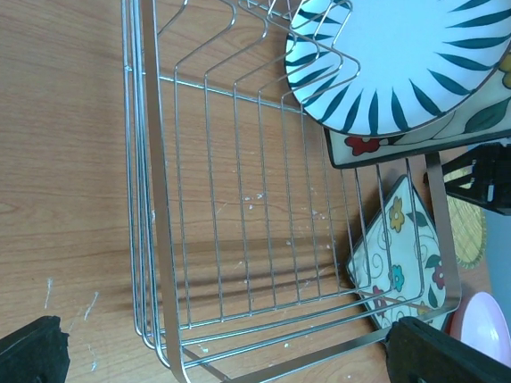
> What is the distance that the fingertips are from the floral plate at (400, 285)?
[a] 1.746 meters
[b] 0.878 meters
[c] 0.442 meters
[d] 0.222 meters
c
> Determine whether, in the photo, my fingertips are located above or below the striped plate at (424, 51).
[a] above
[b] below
b
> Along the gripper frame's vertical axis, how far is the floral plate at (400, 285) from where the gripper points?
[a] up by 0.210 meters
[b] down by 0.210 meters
b
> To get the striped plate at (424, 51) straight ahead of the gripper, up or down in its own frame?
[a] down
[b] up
b
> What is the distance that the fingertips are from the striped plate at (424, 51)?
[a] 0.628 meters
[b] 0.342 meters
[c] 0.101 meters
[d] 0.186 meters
b
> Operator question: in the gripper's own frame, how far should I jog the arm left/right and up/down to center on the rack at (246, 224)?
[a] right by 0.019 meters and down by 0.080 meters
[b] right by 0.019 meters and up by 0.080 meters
a
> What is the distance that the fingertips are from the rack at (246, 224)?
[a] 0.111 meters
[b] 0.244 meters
b
